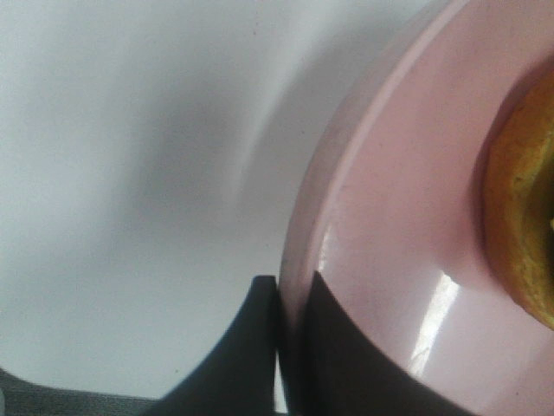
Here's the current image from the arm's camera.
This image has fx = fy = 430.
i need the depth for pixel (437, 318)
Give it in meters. That's 0.141 meters.
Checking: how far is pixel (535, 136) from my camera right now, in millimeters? Around 128 millimeters.
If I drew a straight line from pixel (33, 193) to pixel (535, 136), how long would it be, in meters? Somewhere around 0.165 meters.
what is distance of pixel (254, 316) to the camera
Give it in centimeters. Depth: 9.2 centimeters.
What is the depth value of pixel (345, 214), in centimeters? 11.8 centimeters from the camera.
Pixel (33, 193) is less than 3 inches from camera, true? no
